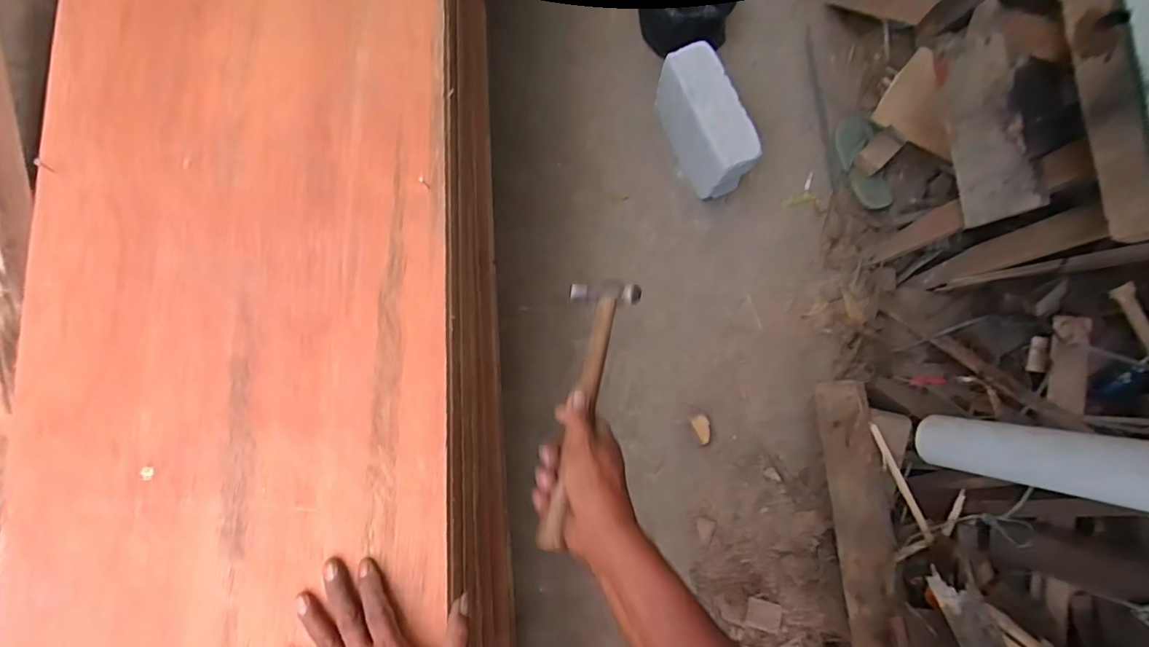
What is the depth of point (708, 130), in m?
1.085
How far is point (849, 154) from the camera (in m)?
1.224
